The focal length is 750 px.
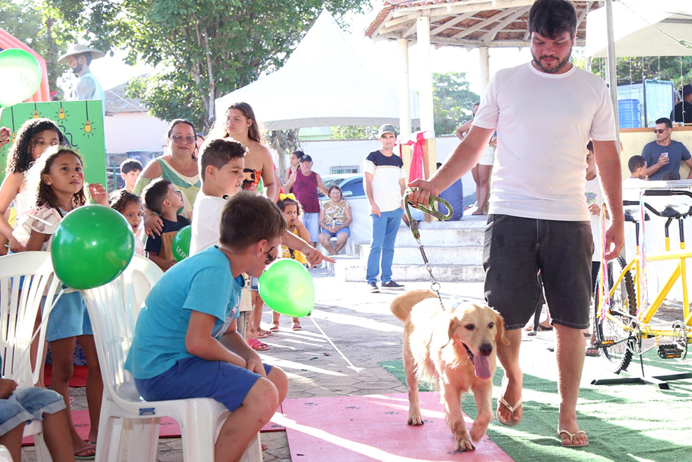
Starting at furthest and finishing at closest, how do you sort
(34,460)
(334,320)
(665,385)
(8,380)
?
1. (334,320)
2. (665,385)
3. (34,460)
4. (8,380)

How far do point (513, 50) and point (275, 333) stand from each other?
11.4 metres

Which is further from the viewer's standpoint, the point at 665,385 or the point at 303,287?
the point at 665,385

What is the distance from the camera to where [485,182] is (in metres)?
13.5

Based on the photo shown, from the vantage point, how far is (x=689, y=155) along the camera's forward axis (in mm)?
9588

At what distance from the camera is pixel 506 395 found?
3908mm

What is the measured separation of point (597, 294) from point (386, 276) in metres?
4.93

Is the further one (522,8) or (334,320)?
(522,8)

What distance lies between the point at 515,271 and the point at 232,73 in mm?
17887

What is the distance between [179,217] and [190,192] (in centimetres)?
20

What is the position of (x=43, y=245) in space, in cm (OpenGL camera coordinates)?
(-153, -7, -378)

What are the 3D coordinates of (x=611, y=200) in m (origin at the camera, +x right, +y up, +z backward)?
(1.40, 0.16, -4.00)

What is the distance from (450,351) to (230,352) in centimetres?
135

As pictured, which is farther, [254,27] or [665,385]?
[254,27]

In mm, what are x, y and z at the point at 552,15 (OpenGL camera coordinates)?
(996, 1040, -3655)

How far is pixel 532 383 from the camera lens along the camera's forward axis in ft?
17.3

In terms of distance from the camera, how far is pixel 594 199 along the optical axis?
7060mm

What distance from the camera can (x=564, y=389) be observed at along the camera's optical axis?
3.86 meters

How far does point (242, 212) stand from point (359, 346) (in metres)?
4.18

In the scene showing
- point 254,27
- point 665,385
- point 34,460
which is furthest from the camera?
point 254,27

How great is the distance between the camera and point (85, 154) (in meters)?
6.59

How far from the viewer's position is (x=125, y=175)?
8.01m

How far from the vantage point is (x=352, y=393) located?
5035 mm
